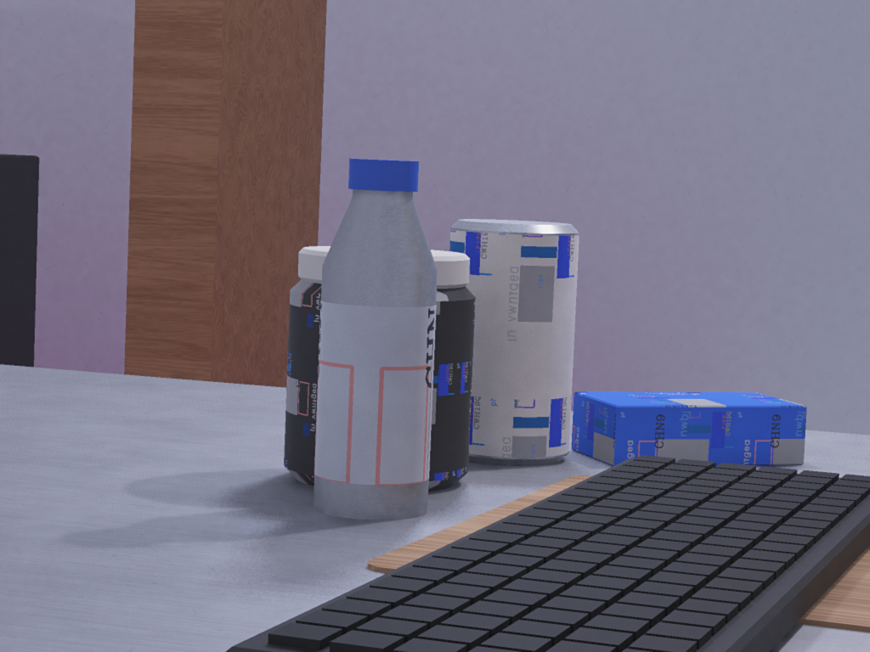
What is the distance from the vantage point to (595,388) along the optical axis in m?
5.290

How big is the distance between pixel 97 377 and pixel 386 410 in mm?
525

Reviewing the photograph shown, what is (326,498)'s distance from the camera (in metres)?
0.894

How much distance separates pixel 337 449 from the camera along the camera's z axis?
2.916ft

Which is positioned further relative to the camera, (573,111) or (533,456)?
(573,111)

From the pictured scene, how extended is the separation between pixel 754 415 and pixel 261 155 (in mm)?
1741

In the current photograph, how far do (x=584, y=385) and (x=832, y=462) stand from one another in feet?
13.636

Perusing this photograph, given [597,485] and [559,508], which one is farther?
[597,485]

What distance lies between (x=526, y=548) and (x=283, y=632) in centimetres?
16.0

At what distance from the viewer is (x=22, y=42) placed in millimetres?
4340

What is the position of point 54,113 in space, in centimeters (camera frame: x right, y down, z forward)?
(-79.8, -44.7, 439.5)

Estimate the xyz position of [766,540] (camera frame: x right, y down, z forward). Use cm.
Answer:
(12.2, 7.9, 77.2)

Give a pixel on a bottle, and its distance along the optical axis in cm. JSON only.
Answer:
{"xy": [376, 351], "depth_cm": 88.1}

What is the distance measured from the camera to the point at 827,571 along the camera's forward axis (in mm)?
758

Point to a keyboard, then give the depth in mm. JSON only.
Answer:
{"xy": [613, 569], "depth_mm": 706}

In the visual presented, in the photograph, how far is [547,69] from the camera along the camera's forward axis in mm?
5112

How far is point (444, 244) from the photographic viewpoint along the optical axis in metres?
4.988

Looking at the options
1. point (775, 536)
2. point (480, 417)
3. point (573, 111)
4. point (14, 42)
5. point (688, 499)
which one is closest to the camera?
point (775, 536)

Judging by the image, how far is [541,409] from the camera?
1055 mm
